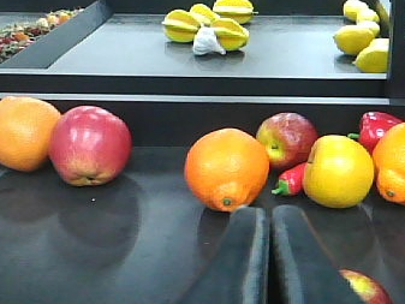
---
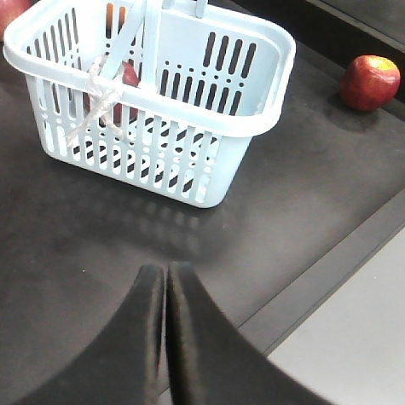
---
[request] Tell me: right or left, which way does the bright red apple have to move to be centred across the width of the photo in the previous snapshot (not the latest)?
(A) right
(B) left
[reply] (A)
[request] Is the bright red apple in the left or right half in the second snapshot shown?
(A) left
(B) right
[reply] (B)
